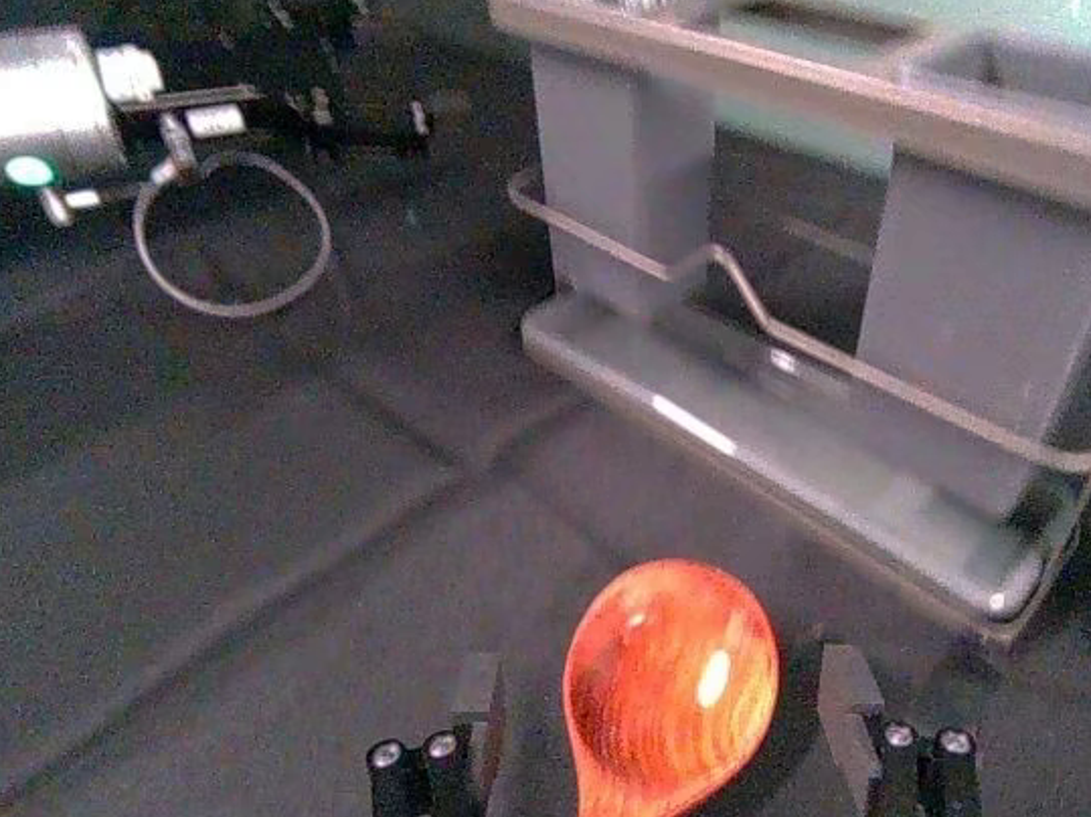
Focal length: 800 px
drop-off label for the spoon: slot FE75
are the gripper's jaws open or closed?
they're open
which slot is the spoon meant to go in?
slot FE75
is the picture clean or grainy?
it's pretty grainy, especially in the dark areas.
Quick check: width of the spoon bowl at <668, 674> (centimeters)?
Something like 6.0cm.
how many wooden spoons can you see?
there's one wooden spoon.
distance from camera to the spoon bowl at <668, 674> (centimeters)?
Roughly 23.1cm.
